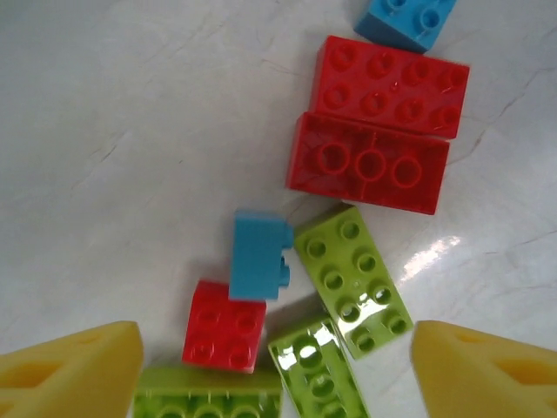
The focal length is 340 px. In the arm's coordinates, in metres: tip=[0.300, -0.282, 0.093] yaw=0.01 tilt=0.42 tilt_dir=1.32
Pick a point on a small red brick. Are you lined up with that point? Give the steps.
Small red brick: pixel (224, 325)
Where the gripper would land: (263, 296)
Offset right in the image ≈ -0.016 m
Offset up in the image ≈ -0.016 m
Image right, in the arm's axes = (cos(yaw), sin(yaw)) = (cos(0.01), sin(0.01)) = (1.000, 0.010)
Image up, in the arm's axes = (-sin(yaw), cos(yaw)) = (-0.010, 1.000)
Move = offset right · image right + offset up · image up = -0.016 · (1.000, 0.010) + (-0.016) · (-0.010, 1.000) = (-0.016, -0.016) m
New position = tip + move = (0.300, -0.282) + (-0.016, -0.016) = (0.284, -0.298) m
Distance to move = √((-0.016)² + (-0.016)²) = 0.023 m
Lined up (within 0.02 m)? 0.023 ≥ 0.02, so no
